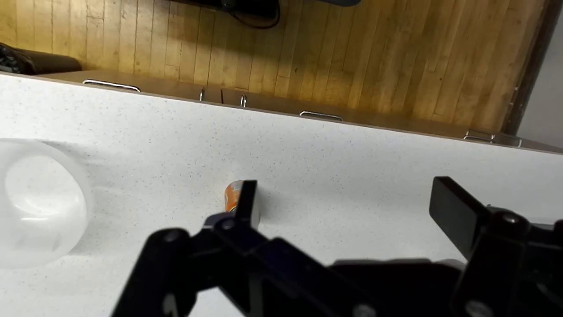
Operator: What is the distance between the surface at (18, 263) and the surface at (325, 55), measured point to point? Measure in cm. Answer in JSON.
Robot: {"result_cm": 129.0}
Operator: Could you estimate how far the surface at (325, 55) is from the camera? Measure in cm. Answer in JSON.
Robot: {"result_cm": 145.4}
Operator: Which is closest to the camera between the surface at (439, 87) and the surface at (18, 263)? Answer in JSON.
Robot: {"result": "surface at (18, 263)"}
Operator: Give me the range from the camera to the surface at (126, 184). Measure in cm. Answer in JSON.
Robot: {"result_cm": 56.7}
